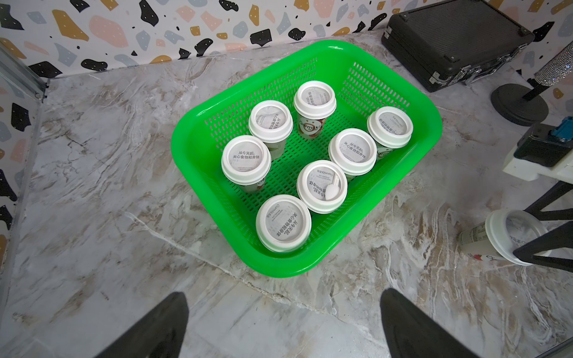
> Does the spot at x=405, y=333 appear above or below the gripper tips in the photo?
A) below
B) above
A
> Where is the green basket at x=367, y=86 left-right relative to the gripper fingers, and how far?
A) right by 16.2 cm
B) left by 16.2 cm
A
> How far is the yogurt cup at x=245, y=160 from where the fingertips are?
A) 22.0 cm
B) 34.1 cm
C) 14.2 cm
A
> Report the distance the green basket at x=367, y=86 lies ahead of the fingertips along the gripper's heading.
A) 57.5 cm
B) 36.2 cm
B
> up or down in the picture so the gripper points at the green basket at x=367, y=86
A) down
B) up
B
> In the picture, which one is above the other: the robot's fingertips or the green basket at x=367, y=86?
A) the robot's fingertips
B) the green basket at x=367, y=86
B
